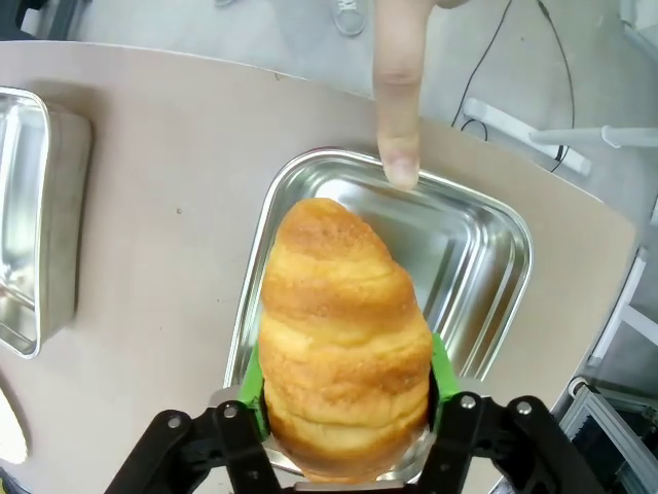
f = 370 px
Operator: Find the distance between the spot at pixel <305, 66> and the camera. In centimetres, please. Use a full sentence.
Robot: From the lens, the spot at pixel <305, 66> is about 101.1 centimetres away.
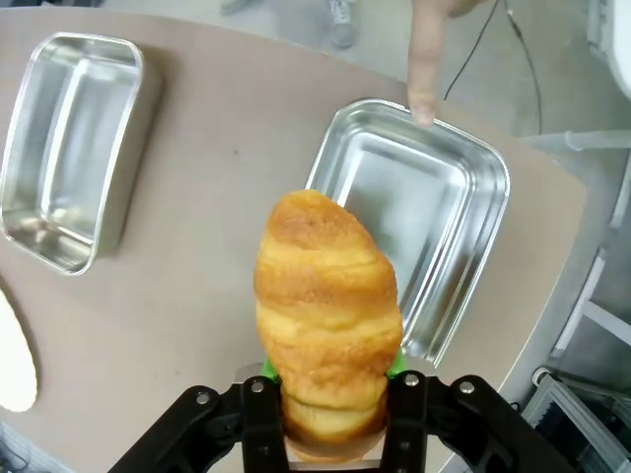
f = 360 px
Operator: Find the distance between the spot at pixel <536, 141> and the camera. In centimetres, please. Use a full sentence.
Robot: From the lens, the spot at pixel <536, 141> is about 81.5 centimetres away.
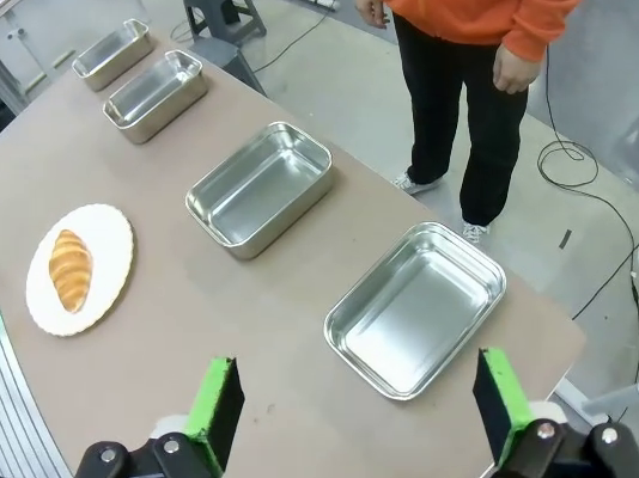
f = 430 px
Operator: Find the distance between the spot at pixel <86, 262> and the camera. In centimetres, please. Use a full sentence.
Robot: From the lens, the spot at pixel <86, 262> is about 58.7 centimetres away.
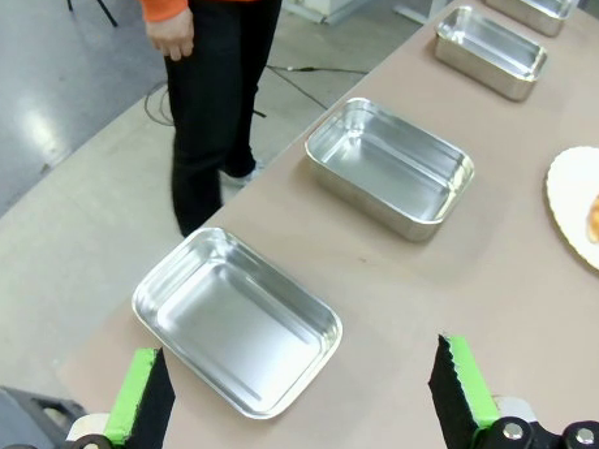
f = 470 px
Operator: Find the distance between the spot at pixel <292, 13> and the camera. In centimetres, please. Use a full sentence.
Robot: From the lens, the spot at pixel <292, 13> is about 227.9 centimetres away.
